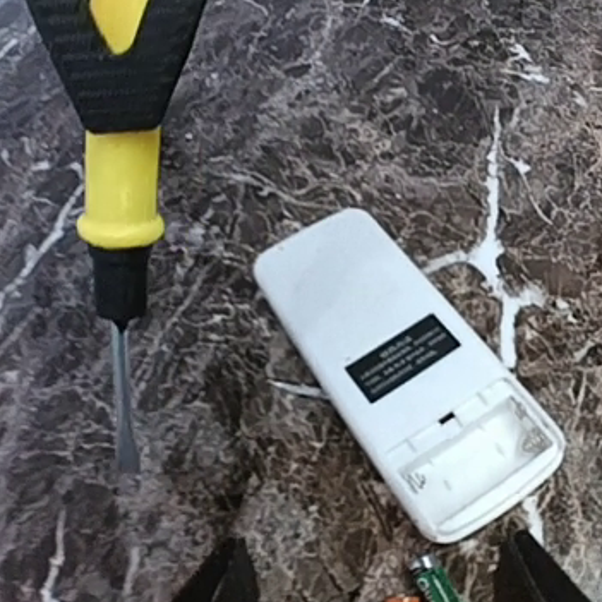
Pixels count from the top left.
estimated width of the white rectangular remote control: 5 cm
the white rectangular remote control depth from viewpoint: 18 cm
